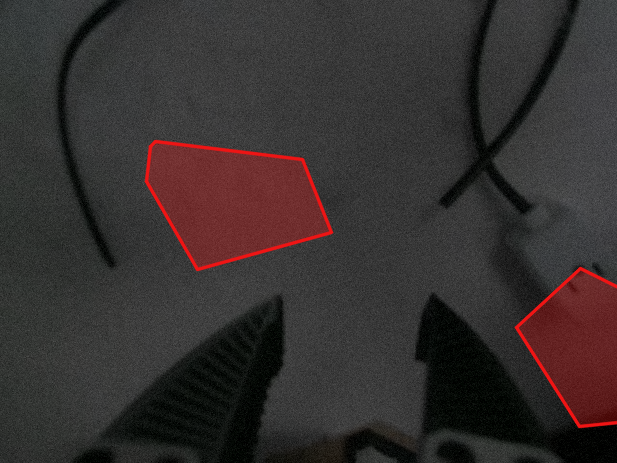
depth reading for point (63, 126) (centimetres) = 17.1
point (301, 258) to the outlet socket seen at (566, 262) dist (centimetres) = 10.4
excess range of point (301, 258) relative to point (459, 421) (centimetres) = 10.7
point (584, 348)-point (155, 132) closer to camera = point (155, 132)
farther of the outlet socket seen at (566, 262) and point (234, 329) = outlet socket seen at (566, 262)
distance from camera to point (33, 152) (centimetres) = 17.7
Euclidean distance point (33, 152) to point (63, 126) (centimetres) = 1.9
